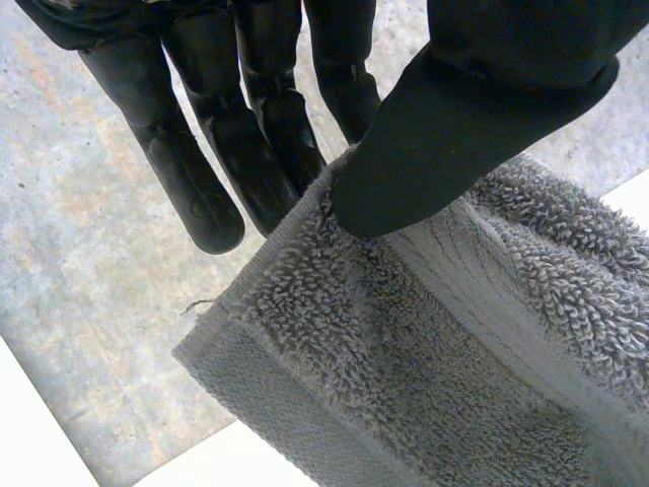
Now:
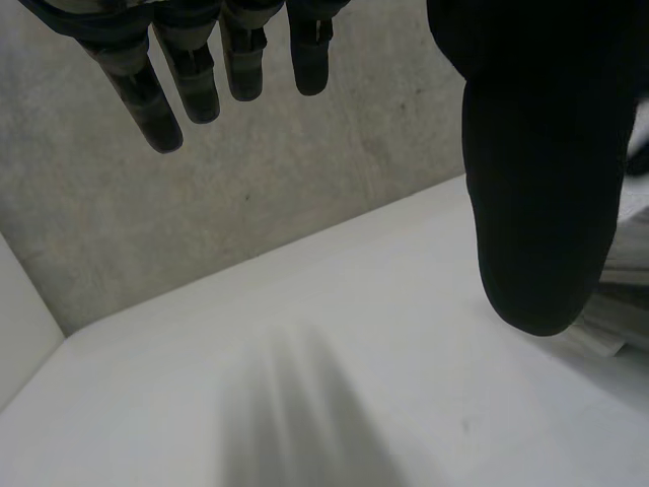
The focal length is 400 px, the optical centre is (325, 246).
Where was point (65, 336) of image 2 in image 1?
out of view
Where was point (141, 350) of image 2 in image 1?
out of view
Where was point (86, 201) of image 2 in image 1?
[126, 351]
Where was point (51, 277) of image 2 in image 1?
[93, 437]
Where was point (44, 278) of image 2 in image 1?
[86, 439]
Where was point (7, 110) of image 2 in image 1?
[48, 275]
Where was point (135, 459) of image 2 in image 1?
out of view
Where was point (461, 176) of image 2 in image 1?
hidden
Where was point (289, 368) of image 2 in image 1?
out of view
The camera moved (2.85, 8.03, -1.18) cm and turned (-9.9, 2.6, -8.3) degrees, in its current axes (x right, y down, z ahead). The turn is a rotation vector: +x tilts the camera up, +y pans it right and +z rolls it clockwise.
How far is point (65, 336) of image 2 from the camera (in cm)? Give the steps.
Same point in image 1: out of view, so can't triangulate
Depth by eye ≈ 63.8 cm
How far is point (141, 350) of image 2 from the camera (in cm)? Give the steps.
Same point in image 1: out of view, so can't triangulate
Depth by eye ≈ 48.3 cm
